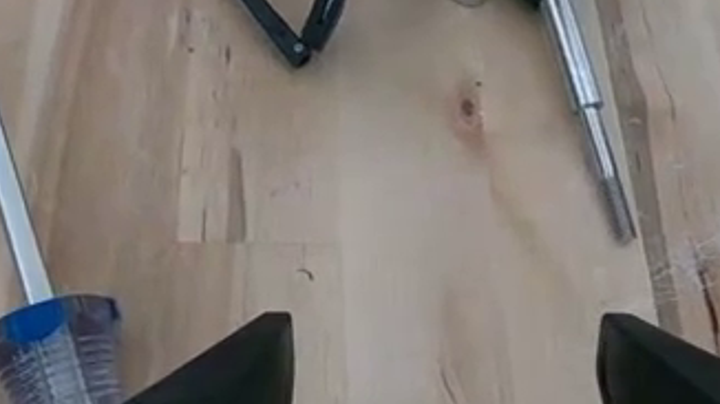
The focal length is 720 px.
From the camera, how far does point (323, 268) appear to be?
191 millimetres

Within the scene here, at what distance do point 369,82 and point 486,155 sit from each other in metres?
0.04

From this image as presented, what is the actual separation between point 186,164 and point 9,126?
0.05 m

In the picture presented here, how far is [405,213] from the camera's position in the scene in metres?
0.20

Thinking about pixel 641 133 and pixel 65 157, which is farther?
pixel 641 133

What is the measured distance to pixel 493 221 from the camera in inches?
8.03

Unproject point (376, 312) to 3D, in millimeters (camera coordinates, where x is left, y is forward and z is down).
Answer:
(-5, 188, 29)

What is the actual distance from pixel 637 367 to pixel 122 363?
0.13 meters

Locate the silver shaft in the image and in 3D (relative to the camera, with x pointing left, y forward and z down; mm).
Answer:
(588, 91), at (-72, 221, -34)

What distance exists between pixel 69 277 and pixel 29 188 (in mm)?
27

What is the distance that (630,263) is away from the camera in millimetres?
206

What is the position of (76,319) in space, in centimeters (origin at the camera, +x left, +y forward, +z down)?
(6.0, 15.1, 2.5)

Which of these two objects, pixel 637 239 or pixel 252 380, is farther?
pixel 637 239

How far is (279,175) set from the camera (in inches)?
7.85

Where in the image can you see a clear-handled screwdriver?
(49, 354)

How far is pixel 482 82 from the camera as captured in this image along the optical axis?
0.22m

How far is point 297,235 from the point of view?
0.19 metres

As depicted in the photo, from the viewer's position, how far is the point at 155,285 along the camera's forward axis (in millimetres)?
182
